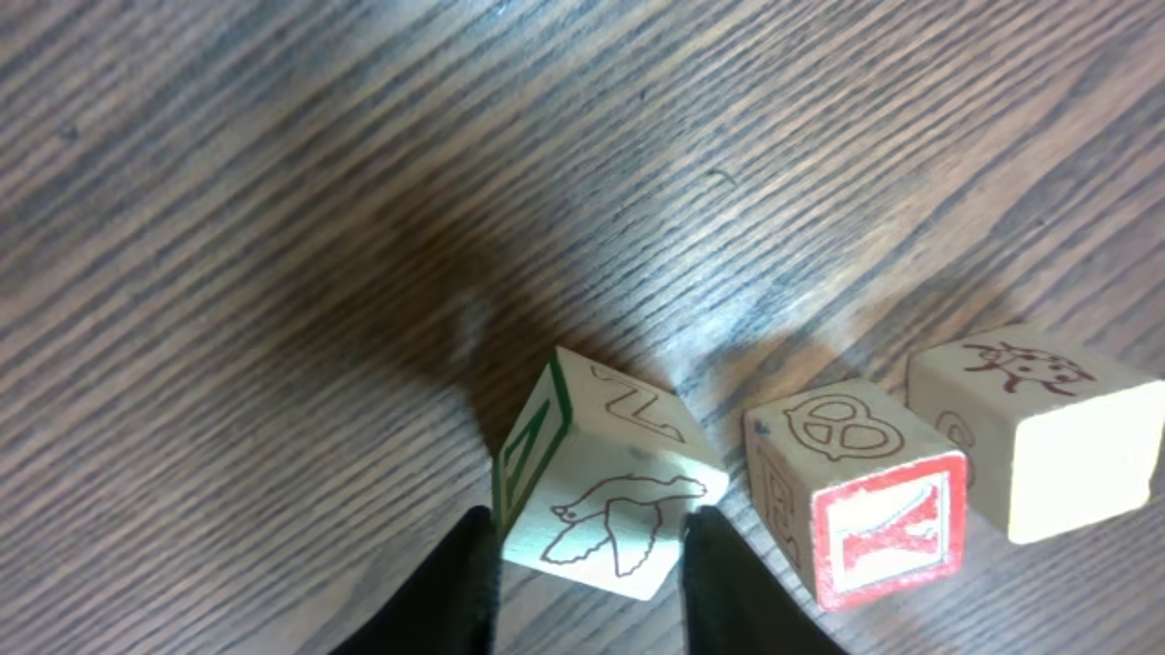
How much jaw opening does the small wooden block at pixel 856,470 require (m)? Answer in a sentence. From the image, the width of the small wooden block at pixel 856,470 is estimated at 0.041 m.
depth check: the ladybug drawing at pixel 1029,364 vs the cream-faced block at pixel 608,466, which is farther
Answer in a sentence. Looking at the ladybug drawing at pixel 1029,364 and the cream-faced block at pixel 608,466, the one further back is the ladybug drawing.
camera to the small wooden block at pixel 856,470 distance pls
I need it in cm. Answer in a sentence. The z-distance from the camera to the small wooden block at pixel 856,470 is 10.4 cm.
